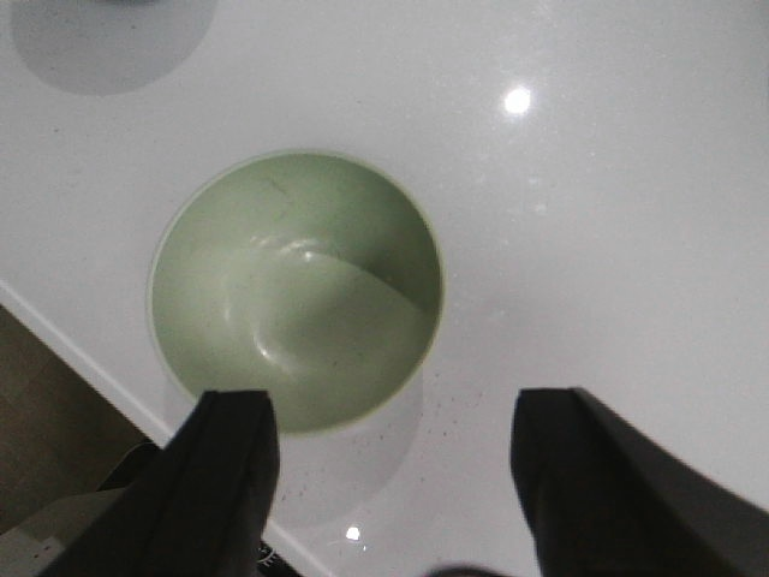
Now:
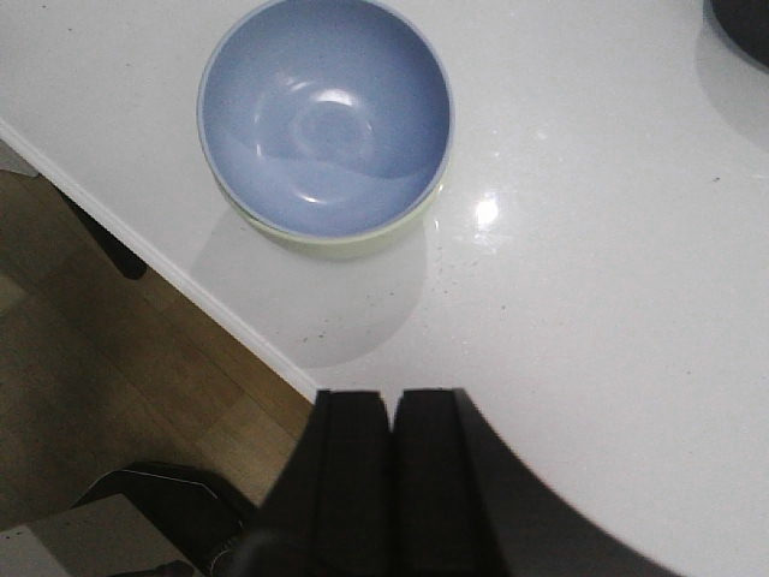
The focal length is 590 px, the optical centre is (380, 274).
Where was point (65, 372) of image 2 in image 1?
hidden
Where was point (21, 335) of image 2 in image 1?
hidden
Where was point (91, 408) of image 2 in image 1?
hidden
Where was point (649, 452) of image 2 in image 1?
out of view
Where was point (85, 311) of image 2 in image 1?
hidden
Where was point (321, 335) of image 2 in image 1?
[302, 491]
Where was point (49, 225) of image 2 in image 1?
hidden
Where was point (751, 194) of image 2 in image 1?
out of view
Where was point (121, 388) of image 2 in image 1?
hidden
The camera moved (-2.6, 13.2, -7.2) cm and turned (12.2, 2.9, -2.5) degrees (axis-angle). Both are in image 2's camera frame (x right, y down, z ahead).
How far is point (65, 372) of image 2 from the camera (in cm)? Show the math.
Match in image 1: hidden, so can't triangulate
Depth ≈ 109.8 cm
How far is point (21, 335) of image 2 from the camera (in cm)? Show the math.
Match in image 1: hidden, so can't triangulate
Depth ≈ 113.1 cm
